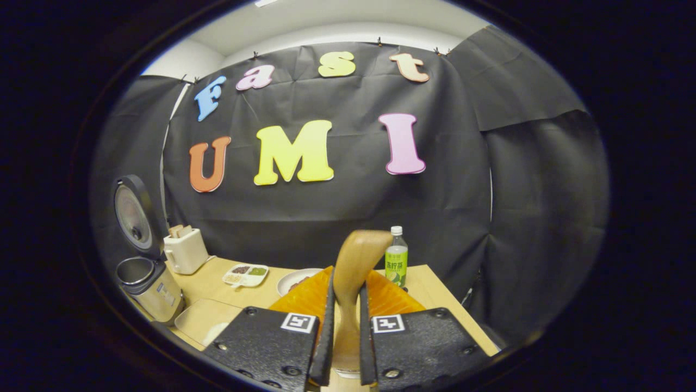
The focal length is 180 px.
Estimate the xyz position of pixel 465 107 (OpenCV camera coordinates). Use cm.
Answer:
(60.3, -53.6, 62.5)

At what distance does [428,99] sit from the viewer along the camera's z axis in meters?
0.636

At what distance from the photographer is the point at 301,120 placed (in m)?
0.681

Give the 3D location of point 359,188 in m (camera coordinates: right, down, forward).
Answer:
(0.045, -0.047, 0.675)

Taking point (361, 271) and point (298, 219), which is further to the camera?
point (298, 219)

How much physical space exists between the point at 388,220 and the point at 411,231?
0.114 m

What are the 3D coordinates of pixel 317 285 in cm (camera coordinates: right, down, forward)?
(-2.0, 6.4, 10.0)

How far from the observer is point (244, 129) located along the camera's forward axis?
0.667m

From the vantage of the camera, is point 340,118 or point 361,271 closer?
point 361,271

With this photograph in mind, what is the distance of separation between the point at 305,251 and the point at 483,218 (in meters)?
0.827

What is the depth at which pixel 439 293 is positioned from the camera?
36.2cm

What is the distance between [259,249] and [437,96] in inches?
46.23

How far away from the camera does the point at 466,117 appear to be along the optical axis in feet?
2.068

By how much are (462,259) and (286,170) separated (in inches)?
36.71

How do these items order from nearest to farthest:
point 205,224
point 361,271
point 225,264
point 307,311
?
point 307,311, point 361,271, point 225,264, point 205,224

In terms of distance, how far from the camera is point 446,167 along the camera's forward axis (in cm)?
65.9

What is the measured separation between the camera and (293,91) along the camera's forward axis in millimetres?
668

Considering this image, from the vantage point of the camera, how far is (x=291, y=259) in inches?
26.79

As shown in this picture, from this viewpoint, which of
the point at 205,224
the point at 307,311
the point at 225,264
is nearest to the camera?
the point at 307,311

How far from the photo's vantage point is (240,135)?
66.7 centimetres

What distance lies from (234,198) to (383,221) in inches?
25.94

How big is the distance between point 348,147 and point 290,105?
0.372m
